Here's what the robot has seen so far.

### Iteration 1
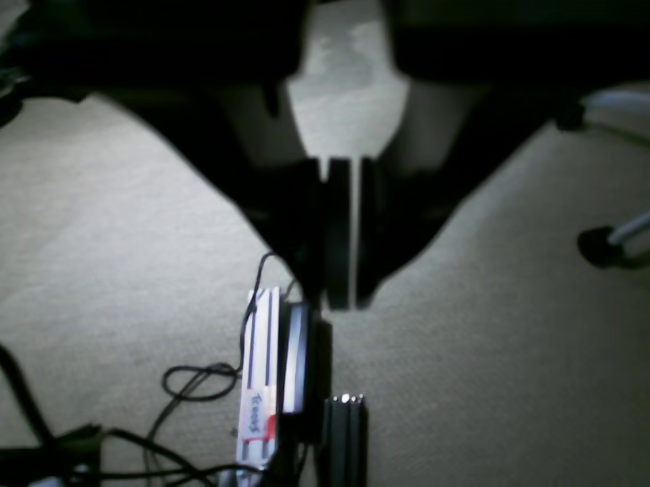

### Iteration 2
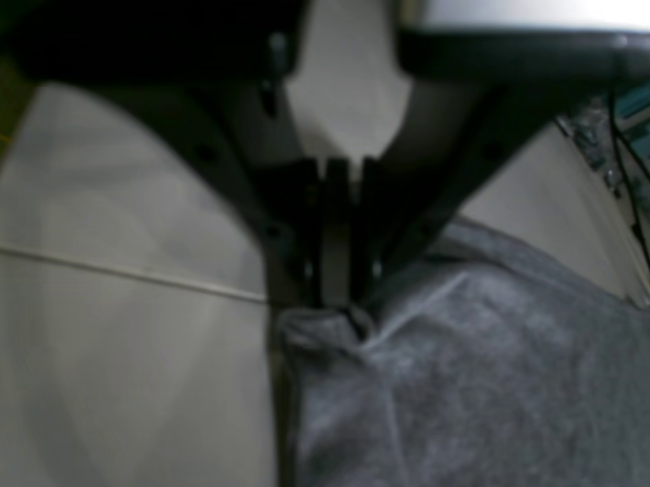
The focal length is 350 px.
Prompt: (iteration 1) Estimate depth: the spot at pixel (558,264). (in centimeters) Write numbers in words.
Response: Seventy-one centimetres.

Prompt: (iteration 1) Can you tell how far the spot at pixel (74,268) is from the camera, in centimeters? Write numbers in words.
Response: Eighty-two centimetres.

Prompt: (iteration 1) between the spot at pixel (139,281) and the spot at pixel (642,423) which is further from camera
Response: The spot at pixel (139,281).

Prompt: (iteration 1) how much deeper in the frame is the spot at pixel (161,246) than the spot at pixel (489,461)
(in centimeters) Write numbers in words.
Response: Twenty-six centimetres.

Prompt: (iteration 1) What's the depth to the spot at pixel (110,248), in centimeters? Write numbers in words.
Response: Eighty-four centimetres.

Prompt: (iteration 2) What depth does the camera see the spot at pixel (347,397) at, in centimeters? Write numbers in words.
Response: Ten centimetres.

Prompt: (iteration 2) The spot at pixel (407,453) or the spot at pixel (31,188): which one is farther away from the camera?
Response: The spot at pixel (407,453).

